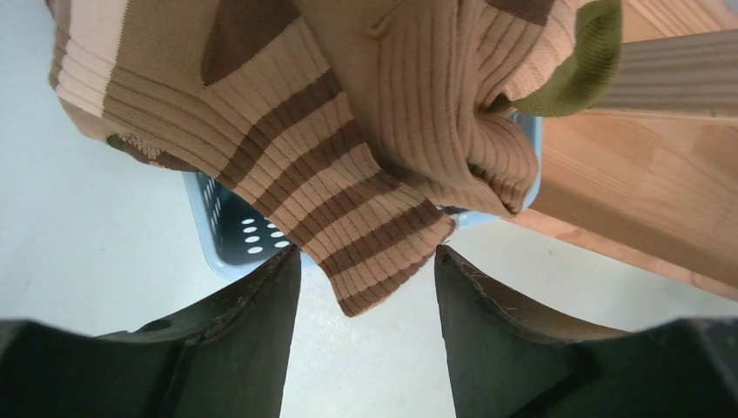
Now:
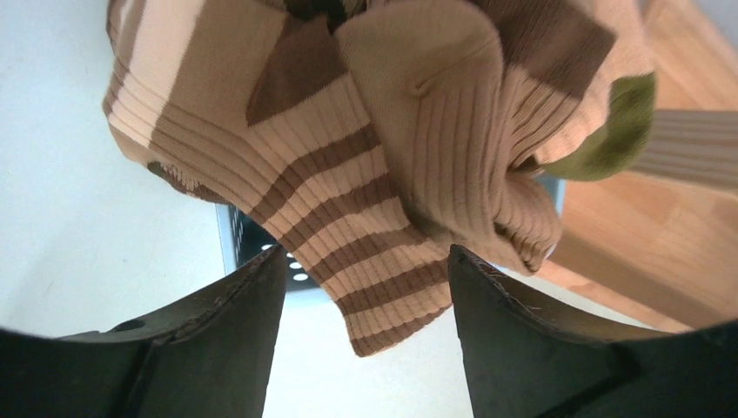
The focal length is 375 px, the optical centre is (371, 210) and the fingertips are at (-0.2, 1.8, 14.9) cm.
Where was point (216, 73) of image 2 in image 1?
[162, 31]
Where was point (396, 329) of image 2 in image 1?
[381, 284]
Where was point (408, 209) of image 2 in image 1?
[379, 156]
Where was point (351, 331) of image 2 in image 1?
[337, 292]
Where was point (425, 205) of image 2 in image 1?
[395, 150]
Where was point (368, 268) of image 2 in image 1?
[347, 225]
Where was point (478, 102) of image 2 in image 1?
[436, 31]
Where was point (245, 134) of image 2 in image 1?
[203, 94]
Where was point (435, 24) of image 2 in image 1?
out of view
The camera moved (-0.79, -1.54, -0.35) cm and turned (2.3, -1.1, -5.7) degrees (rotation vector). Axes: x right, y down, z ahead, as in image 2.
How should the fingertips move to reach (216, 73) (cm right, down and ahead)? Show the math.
In image 1: (162, 31)
Lens distortion: small
With the camera's turn undone = (162, 31) rotated by (-2.3, 1.1, 5.7) degrees = (193, 32)
Parallax in y = 32 - 73 = -41 px
Pixels from centre = 32 - 210 = -178 px
Depth = (focal length * move down - pixels from centre * move ahead) / parallax = (375 * (-1.54) - (-178) * (-0.35)) / (-41) = (-577.5 - 62.3) / (-41) = -639.8 / (-41) = 15.6 cm
Right of the camera = (x - centre x) * depth / focal length = (216 - 371) * 15.6 / 375 = -6.4 cm
Down from the camera = (y - centre y) * depth / focal length = (73 - 210) * 15.6 / 375 = -5.7 cm
Offset = (right, down, depth) - fingertips = (-6.4, -5.7, 15.6) - (-0.2, 1.8, 14.9) = (-6.2, -7.5, 0.7) cm
Between the fingers? no
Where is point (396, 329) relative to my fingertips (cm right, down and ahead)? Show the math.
In image 1: (381, 284)
Lens distortion: small
With the camera's turn undone = (381, 284) rotated by (-2.3, 1.1, 5.7) degrees = (380, 301)
Parallax in y = 301 - 329 = -28 px
Pixels from centre = 301 - 210 = 91 px
Depth = (focal length * move down - pixels from centre * move ahead) / parallax = (375 * (-1.54) - 91 * (-0.35)) / (-28) = (-577.5 - (-31.85)) / (-28) = -545.65 / (-28) = 19.5 cm
Right of the camera = (x - centre x) * depth / focal length = (396 - 371) * 19.5 / 375 = 1.3 cm
Down from the camera = (y - centre y) * depth / focal length = (329 - 210) * 19.5 / 375 = 6.2 cm
Offset = (right, down, depth) - fingertips = (1.3, 6.2, 19.5) - (-0.2, 1.8, 14.9) = (1.5, 4.4, 4.6) cm
Between the fingers? no
